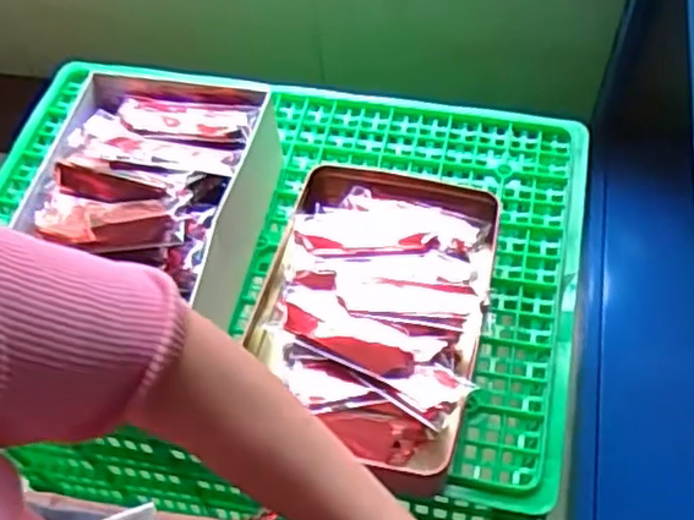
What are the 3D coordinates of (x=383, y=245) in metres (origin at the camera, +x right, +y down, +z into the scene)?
(0.037, -0.015, 0.777)

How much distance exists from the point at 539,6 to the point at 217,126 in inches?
27.07

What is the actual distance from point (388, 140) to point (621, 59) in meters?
0.44

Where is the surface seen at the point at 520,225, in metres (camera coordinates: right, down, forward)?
(0.184, -0.036, 0.819)

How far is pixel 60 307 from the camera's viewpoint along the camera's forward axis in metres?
0.33

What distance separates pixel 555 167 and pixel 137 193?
44.5cm

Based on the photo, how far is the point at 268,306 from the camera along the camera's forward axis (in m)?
0.77

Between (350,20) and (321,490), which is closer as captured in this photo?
(321,490)

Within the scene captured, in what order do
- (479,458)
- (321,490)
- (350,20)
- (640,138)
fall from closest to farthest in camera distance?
(321,490) → (479,458) → (640,138) → (350,20)

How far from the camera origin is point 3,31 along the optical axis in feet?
5.18

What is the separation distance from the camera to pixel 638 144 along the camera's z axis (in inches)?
45.90

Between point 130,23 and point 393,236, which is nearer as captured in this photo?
point 393,236

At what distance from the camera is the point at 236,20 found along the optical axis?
1.45 m

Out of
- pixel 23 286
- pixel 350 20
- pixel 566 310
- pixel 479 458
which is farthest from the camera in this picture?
pixel 350 20

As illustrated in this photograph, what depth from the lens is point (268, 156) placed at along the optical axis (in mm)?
786

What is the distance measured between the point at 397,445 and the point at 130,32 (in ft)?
3.65

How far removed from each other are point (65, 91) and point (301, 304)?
49.2 centimetres

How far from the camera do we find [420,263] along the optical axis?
755 millimetres

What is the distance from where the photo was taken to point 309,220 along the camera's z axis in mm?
784

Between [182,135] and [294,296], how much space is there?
209 millimetres

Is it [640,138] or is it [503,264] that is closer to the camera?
[503,264]

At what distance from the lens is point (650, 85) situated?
1109mm

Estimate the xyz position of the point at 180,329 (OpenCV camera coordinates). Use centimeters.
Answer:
(-8.4, 3.5, 39.0)
